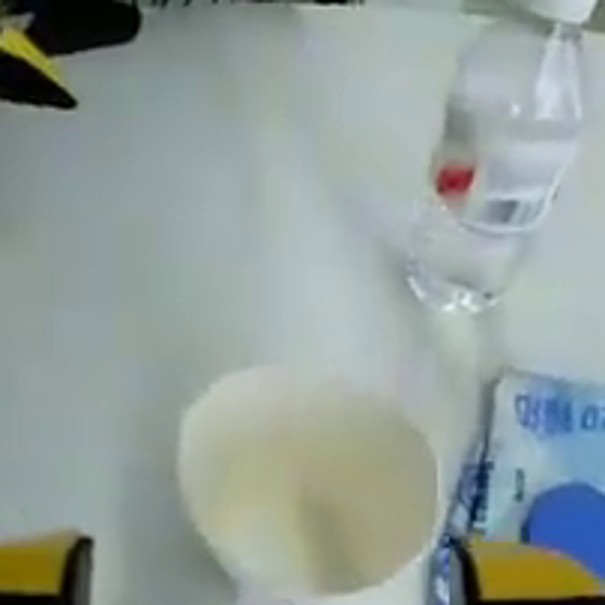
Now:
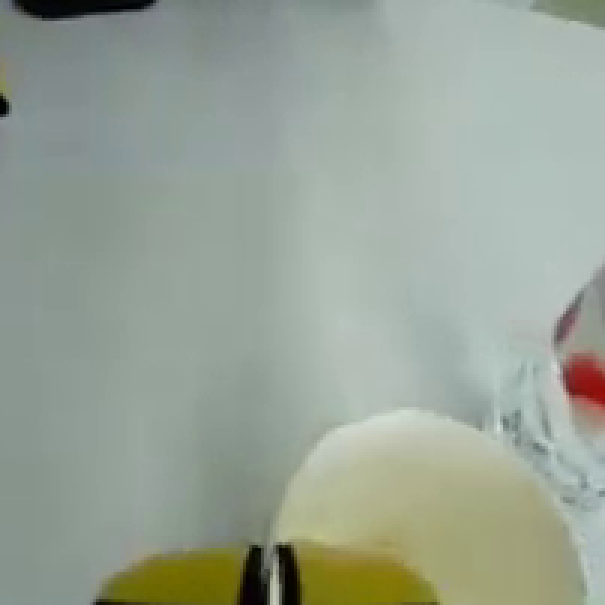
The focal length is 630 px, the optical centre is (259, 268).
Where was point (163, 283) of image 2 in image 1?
[174, 205]
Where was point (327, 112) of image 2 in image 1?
[272, 96]
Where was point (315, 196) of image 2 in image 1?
[271, 146]
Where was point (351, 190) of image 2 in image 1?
[295, 140]
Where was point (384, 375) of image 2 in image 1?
[333, 242]
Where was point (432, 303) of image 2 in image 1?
[361, 200]
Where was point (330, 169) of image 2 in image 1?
[279, 130]
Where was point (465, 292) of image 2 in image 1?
[384, 191]
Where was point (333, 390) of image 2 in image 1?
[299, 253]
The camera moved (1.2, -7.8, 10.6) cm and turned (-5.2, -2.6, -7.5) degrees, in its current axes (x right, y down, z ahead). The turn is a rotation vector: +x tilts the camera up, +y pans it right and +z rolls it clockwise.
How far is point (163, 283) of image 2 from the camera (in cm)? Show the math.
In image 1: (174, 205)
Lens distortion: small
Without the rotation = (174, 205) rotated by (5.2, 2.6, 7.5) degrees = (215, 138)
Disparity in y = 138 − 283 = -145 px
Pixels from centre = 138 − 268 = -130 px
Depth = (focal length × move down − pixels from centre × move ahead) ÷ disparity = (630 × (-7.8) − (-130) × 10.6) ÷ (-145) = (-4914 − (-1378)) ÷ (-145) = -3536 ÷ (-145) = 24.4 cm
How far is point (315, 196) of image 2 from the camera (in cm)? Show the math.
In image 1: (271, 146)
Lens distortion: small
Without the rotation = (271, 146) rotated by (5.2, 2.6, 7.5) degrees = (320, 90)
Disparity in y = 90 − 196 = -106 px
Pixels from centre = 90 − 268 = -178 px
Depth = (focal length × move down − pixels from centre × move ahead) ÷ disparity = (630 × (-7.8) − (-178) × 10.6) ÷ (-106) = (-4914 − (-1886.8)) ÷ (-106) = -3027.2 ÷ (-106) = 28.6 cm
